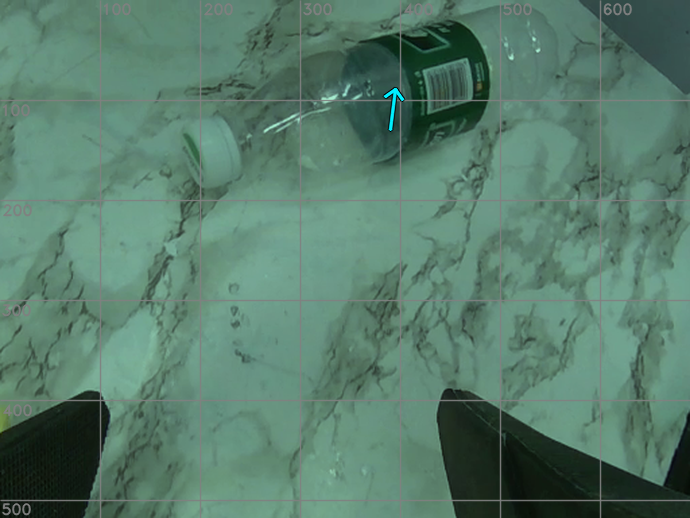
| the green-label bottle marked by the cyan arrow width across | 0.061 m |
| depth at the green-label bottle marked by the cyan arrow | 0.293 m |
